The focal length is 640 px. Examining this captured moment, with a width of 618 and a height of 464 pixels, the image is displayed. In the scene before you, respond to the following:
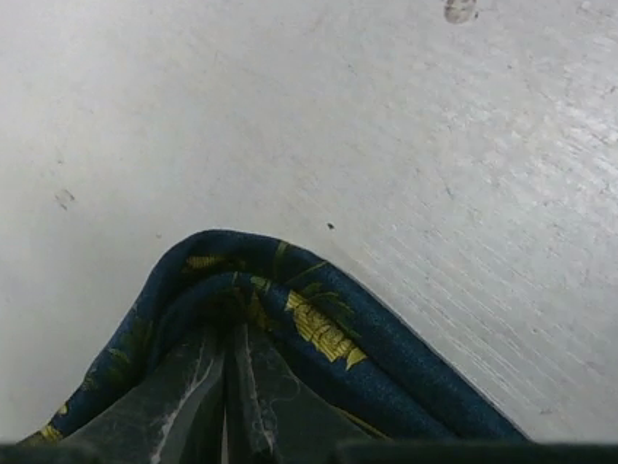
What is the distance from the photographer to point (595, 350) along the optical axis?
11.9 centimetres

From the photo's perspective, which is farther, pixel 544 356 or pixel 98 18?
pixel 98 18

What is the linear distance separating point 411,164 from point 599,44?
0.134ft

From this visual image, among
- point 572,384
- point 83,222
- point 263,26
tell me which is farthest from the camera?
point 83,222

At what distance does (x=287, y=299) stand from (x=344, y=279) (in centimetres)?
1.3

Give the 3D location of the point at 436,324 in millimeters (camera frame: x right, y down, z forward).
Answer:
(26, 19, 134)

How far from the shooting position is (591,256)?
0.399 feet

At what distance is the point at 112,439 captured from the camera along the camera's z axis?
0.248ft

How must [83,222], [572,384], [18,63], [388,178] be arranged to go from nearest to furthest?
[572,384] < [388,178] < [83,222] < [18,63]

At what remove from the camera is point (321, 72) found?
154mm

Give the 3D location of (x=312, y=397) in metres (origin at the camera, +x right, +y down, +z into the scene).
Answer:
(0.000, 0.025, 0.097)

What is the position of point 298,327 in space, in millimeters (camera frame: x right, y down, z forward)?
(-3, 20, 135)

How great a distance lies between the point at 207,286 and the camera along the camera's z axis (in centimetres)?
13.4

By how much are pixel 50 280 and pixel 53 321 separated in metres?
0.013

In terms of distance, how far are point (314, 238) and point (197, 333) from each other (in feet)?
0.121

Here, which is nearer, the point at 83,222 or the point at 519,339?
the point at 519,339

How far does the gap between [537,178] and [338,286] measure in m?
0.045

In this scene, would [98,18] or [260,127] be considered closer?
[260,127]

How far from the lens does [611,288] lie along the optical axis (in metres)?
0.120

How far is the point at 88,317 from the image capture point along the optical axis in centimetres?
18.4

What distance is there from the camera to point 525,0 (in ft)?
0.435

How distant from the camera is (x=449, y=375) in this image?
0.129m

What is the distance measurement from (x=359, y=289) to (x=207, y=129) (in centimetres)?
6.2
